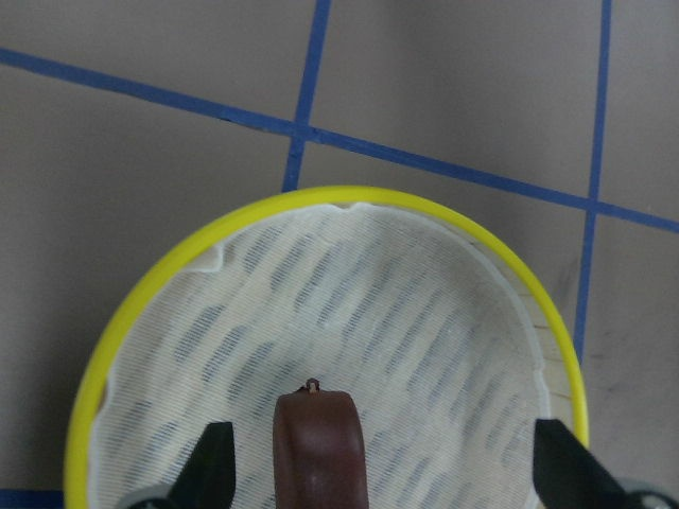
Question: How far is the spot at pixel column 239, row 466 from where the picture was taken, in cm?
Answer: 23.7

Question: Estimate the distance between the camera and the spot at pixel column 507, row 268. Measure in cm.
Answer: 25.7

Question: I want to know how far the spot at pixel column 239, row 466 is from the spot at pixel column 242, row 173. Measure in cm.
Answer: 17.2

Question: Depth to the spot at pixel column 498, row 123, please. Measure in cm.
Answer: 37.2

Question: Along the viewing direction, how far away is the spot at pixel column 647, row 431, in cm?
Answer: 39.6

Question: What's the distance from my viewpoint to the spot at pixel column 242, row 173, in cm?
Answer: 31.3

